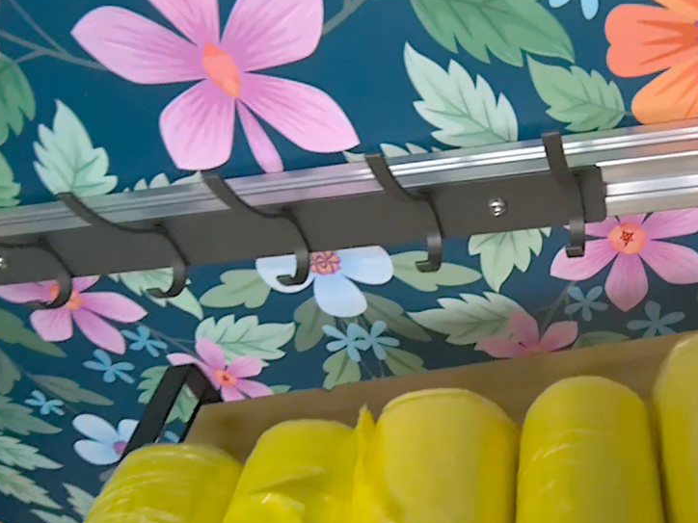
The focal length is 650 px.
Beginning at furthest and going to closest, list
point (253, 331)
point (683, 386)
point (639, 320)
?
point (253, 331) → point (639, 320) → point (683, 386)

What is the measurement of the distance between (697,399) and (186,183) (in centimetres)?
30.9

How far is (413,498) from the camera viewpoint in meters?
0.198

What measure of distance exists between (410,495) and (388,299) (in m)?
0.240

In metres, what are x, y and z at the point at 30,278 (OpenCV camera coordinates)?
(-0.173, 0.013, 0.447)

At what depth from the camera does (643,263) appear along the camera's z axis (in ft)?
1.167

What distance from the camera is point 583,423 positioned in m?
0.196

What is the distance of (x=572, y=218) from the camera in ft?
0.983

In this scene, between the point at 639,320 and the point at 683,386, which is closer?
the point at 683,386

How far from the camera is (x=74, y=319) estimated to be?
53.3 centimetres

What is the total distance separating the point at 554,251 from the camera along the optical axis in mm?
371

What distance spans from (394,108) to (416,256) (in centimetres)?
9.4

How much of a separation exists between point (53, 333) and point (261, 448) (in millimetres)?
348

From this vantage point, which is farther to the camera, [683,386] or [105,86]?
[105,86]

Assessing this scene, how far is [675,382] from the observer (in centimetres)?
19.5

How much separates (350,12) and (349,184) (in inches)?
2.90

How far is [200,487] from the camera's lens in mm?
246

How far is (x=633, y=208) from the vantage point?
29.3 centimetres

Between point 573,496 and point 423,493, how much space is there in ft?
0.154

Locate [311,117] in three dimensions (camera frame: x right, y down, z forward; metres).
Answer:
(-0.014, -0.068, 0.363)

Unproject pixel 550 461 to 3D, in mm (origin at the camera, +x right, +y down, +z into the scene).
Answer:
(63, 59, 191)

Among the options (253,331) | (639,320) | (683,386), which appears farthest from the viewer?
(253,331)
